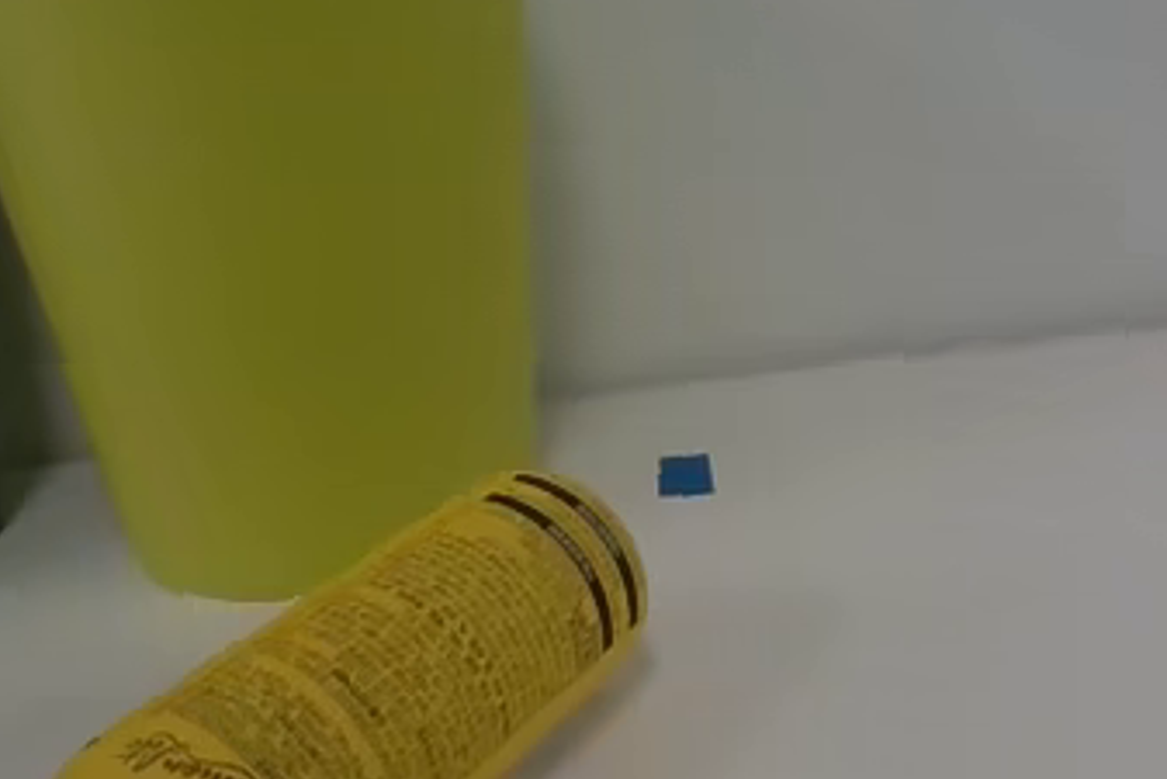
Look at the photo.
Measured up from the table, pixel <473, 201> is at 119mm.
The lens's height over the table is 200mm.
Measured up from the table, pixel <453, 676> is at 49mm.
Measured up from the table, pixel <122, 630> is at 0mm.
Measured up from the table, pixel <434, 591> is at 61mm.
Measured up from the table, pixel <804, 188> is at 79mm.
